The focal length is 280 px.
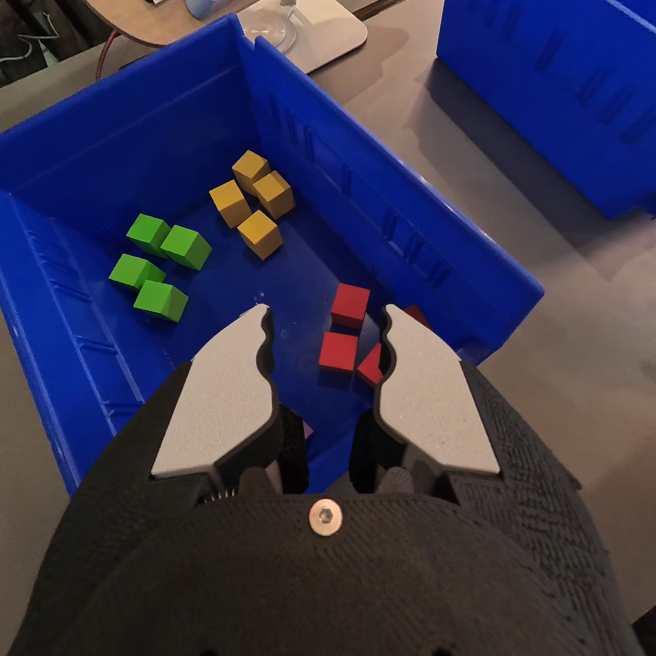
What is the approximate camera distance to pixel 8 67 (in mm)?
1551

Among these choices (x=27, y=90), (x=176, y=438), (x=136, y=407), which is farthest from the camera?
(x=27, y=90)

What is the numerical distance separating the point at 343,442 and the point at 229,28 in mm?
298

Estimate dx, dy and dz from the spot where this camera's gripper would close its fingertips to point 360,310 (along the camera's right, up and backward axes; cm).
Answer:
(2.5, 0.3, -6.2)

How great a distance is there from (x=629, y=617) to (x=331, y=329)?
0.840 feet

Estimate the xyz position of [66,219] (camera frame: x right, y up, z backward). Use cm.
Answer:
(-21.6, 9.0, -22.7)

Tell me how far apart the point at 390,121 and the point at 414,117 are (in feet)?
0.086

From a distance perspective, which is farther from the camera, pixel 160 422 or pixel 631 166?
pixel 631 166

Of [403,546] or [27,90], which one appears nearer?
[403,546]

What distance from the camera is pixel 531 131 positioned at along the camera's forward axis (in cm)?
26.1

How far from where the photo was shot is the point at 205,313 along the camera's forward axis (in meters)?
0.242

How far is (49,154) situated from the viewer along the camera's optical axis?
0.194 m

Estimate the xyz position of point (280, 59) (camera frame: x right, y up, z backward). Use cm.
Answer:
(-3.1, 17.6, -18.0)

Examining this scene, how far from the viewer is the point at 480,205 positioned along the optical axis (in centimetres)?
25.6

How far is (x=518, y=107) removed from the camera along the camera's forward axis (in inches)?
10.28

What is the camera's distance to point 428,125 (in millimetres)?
288

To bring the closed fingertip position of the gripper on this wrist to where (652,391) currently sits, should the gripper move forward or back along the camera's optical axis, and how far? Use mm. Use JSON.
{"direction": "forward", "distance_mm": 57}

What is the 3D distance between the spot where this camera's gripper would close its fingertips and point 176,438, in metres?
0.092

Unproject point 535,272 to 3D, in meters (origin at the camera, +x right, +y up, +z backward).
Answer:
(0.176, 0.047, -0.233)

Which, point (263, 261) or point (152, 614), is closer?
point (152, 614)

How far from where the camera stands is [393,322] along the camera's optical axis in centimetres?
11.1

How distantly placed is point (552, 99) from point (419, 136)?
10.8cm

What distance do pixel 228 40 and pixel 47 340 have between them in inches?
9.41

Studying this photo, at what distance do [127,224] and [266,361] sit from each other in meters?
0.251

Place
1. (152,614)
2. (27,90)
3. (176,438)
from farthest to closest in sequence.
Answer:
(27,90) > (176,438) > (152,614)

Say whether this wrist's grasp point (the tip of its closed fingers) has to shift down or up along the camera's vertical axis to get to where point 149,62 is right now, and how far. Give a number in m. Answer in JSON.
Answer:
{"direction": "up", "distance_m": 0.173}

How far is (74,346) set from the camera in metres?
0.156
